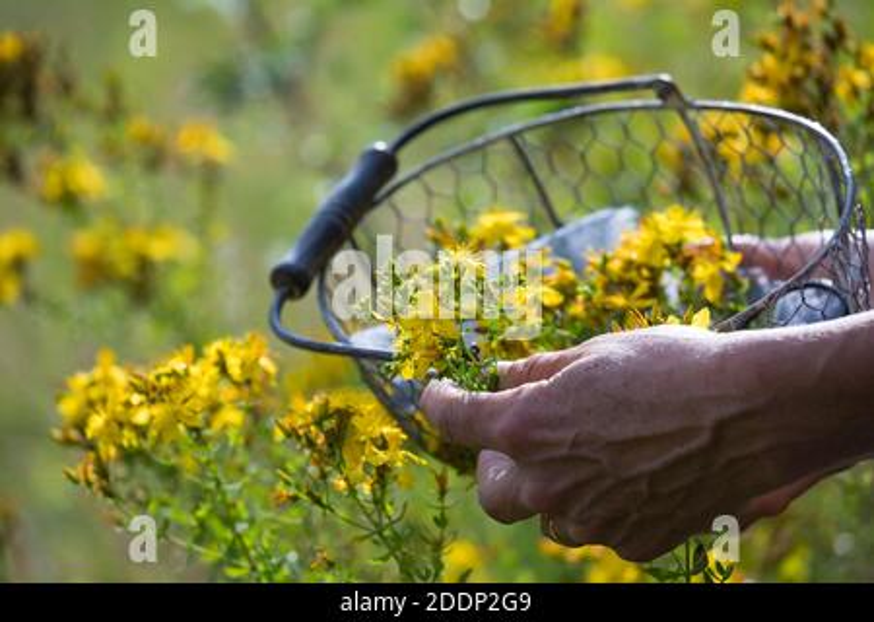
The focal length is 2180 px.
[request] Give an estimate of the overall length of the black rubber handle grip. A rough figure will do. Tell me briefly.
[reply] It's about 0.10 meters long.
[request] How long is the blurred yellow flower at column 162, row 401 at its longest point? A rough figure will do. Tell me briefly.
[reply] around 0.12 meters
